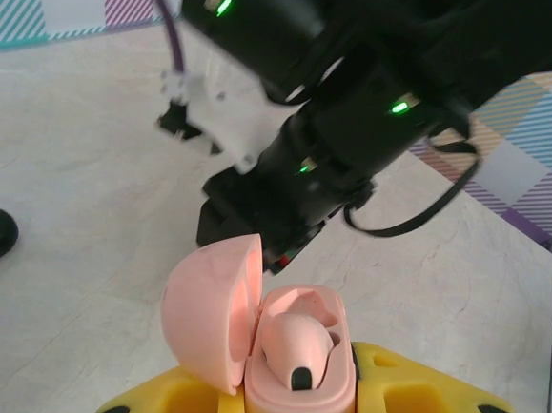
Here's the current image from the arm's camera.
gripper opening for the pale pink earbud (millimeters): 12
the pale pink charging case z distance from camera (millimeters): 60
